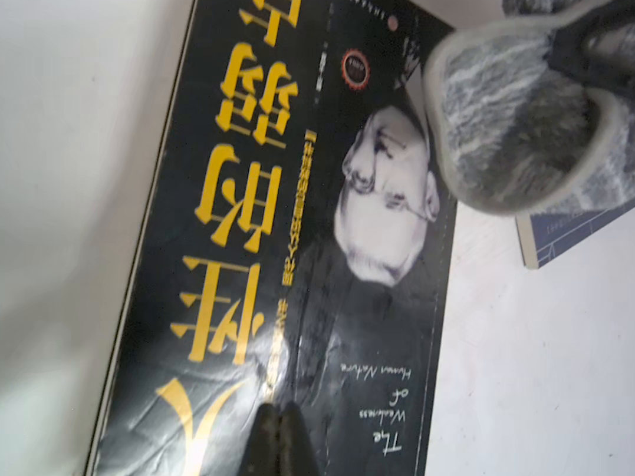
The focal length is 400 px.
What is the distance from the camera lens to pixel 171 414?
0.13 m

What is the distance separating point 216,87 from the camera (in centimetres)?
13.0

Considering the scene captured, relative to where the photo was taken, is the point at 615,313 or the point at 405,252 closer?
the point at 405,252

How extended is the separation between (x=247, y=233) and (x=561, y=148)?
0.406ft

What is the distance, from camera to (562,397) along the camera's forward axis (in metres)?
0.28

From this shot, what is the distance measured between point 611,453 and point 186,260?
13.62 inches

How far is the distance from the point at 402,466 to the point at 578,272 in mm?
188

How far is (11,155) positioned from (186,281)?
0.212ft

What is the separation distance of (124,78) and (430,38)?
138mm

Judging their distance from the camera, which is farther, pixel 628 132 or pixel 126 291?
pixel 628 132

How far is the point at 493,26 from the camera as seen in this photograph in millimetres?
144

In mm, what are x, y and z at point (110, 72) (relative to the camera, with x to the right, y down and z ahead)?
(-70, -53, 124)

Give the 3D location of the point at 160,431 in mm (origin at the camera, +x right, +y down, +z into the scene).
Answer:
(-50, 57, 127)

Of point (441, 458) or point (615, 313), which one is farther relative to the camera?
point (615, 313)

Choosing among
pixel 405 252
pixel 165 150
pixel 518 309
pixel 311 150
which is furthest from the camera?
pixel 518 309

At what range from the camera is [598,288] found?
1.002ft

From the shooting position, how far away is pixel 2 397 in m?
0.12

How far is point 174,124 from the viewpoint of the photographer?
0.12 meters

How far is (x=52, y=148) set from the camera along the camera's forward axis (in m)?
0.12

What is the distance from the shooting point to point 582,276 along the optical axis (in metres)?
0.29

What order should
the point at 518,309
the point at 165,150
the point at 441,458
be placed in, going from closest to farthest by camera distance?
the point at 165,150
the point at 441,458
the point at 518,309

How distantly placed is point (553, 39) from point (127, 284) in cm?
17.5

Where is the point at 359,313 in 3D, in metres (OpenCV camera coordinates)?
(0.017, 0.028, 0.170)
